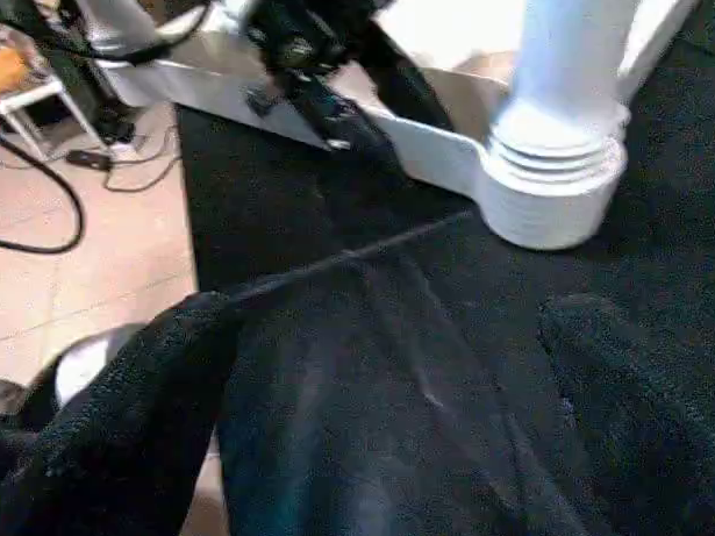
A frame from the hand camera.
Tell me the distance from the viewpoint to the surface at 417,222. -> The depth is 11.3 in.
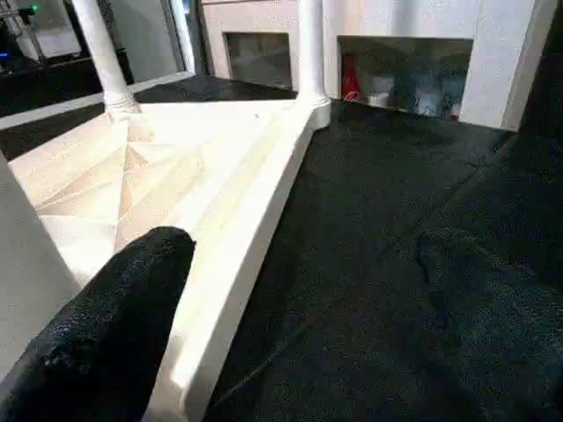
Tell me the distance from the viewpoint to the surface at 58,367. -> The depth is 2.0 in.
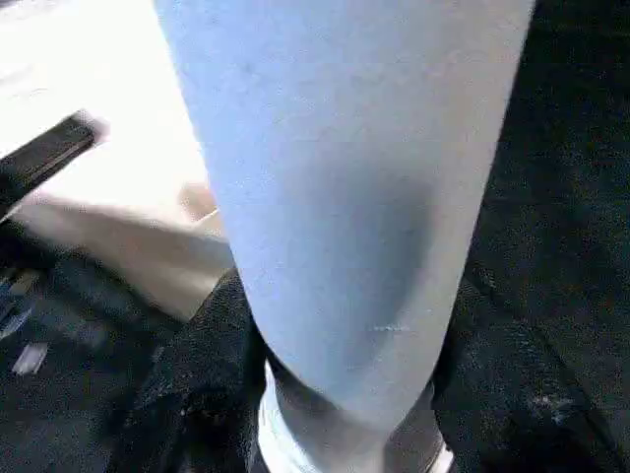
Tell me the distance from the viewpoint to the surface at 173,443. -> The depth is 2.3 in.
